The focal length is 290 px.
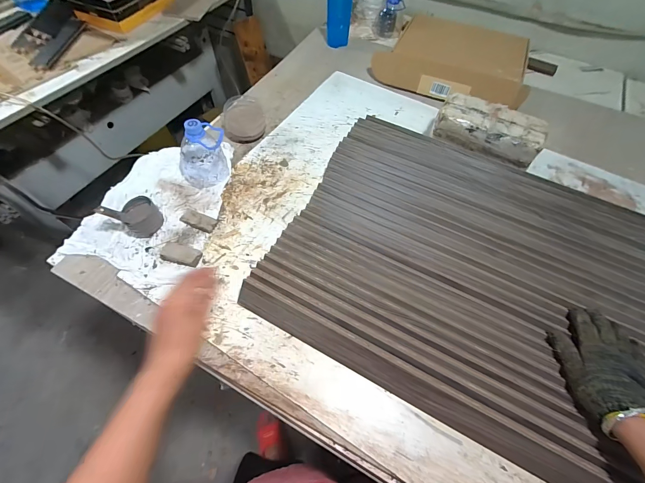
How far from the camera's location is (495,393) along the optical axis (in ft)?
1.41

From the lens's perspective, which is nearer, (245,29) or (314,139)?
(314,139)

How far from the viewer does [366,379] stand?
0.47 m

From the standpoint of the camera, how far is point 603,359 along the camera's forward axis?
405 mm

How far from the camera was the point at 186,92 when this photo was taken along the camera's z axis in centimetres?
169.5

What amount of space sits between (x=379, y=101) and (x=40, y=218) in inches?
59.42

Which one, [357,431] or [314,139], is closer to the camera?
[357,431]

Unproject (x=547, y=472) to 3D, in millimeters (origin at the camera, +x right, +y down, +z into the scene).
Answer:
(307, 317, 401)

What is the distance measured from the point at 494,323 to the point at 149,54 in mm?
1836

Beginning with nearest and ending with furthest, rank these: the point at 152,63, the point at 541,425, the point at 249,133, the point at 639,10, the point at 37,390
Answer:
the point at 541,425 < the point at 249,133 < the point at 639,10 < the point at 37,390 < the point at 152,63

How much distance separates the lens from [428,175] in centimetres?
66.8

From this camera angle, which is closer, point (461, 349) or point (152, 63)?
point (461, 349)

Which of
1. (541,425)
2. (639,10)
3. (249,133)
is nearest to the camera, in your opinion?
(541,425)

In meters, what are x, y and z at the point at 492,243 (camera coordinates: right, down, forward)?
(0.329, 0.004, 0.568)

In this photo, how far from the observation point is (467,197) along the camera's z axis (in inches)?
25.30

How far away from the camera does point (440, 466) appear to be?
0.41 metres

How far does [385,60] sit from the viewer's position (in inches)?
34.39

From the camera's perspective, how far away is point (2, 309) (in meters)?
1.44

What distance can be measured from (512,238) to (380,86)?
65.1 centimetres

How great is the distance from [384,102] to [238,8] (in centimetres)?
110.0

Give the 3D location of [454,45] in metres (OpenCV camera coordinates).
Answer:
(0.366, -0.544, 0.812)

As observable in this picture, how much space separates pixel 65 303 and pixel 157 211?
1233 mm

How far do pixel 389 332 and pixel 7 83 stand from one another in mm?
1302
